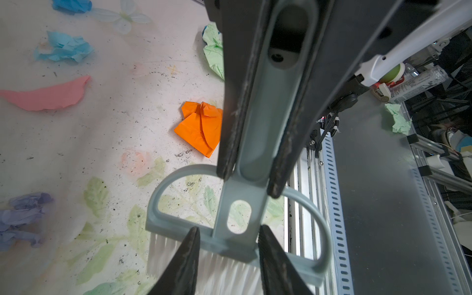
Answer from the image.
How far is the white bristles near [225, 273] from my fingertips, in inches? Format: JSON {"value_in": 0.7}
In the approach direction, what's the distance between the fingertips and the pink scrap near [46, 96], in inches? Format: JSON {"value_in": 7.8}
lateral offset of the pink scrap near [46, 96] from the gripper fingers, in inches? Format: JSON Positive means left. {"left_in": 10.9}
